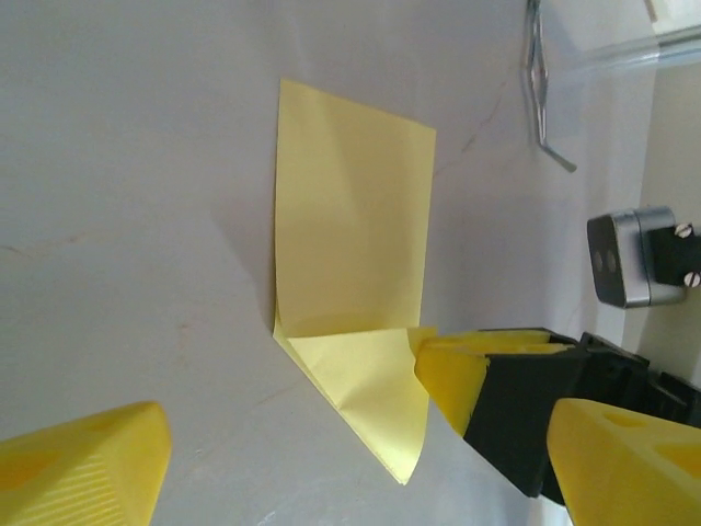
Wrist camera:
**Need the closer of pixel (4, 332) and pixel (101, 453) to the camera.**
Pixel (101, 453)

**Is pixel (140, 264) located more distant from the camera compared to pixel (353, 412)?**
No

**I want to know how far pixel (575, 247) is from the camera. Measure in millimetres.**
434 mm

